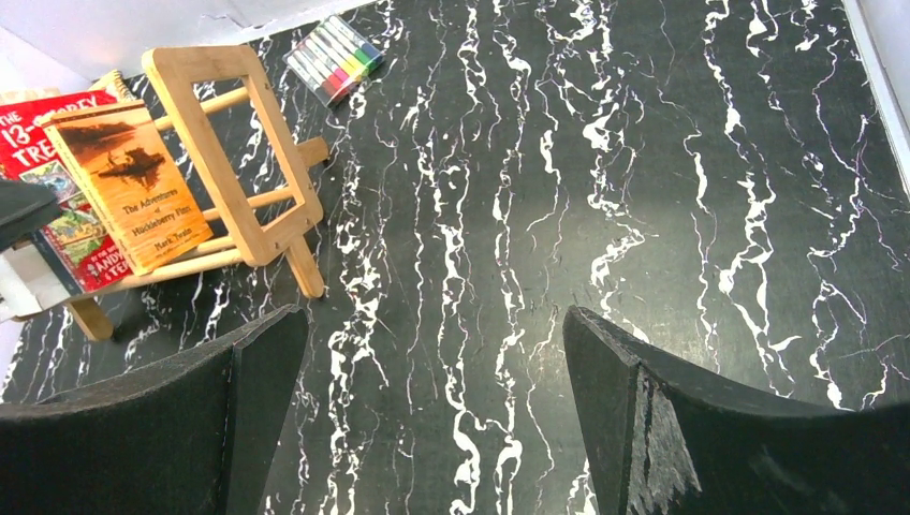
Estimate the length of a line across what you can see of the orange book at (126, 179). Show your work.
True size ≈ 10.8 cm
Edges: (89, 201), (169, 154)
Size in pixels = sqrt((169 - 89)^2 + (201 - 154)^2) = 93 px
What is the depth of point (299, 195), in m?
0.527
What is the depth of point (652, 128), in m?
0.468
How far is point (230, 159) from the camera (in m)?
0.672
